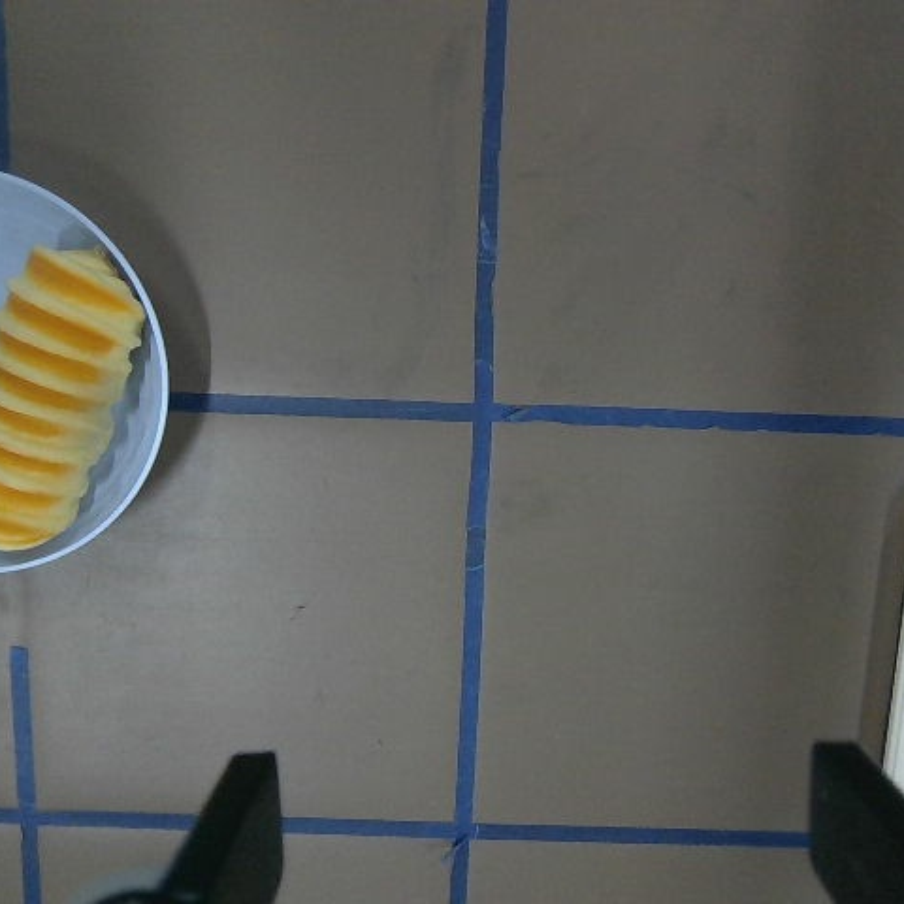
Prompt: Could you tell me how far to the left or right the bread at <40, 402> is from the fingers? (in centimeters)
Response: The TCP must translate sideways to align with the bread at <40, 402>, by 21.8 centimeters to the left.

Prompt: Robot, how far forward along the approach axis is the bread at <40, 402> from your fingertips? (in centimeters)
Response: Counting only the direction the gripper points, the bread at <40, 402> is ahead of the jaw tips by 25.9 centimeters.

